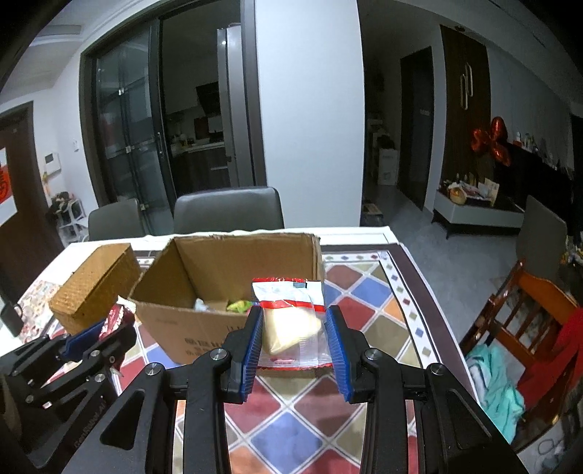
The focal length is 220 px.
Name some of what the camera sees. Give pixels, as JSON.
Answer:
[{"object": "clear bag", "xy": [292, 321]}]

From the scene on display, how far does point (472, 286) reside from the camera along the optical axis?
4.382 ft

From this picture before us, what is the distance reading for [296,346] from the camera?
4.19 inches

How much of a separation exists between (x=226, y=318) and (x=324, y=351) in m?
0.122

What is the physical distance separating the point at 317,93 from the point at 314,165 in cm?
43.9

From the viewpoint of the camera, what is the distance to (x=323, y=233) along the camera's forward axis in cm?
62.1

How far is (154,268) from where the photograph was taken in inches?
10.74

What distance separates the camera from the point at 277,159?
1244 millimetres

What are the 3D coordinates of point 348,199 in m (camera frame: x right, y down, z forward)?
(0.337, -0.324, 1.377)

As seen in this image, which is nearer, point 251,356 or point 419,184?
point 251,356

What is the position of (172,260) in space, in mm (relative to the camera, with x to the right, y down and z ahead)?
(-196, 15, 323)

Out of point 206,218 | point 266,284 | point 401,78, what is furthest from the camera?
point 401,78

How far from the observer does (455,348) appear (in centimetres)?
27.9

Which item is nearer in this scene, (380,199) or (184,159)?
(380,199)

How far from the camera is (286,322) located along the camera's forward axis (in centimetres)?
11.3

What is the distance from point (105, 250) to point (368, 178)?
3.523 m

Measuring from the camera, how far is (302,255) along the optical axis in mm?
329

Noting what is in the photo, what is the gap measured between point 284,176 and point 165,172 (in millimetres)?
882
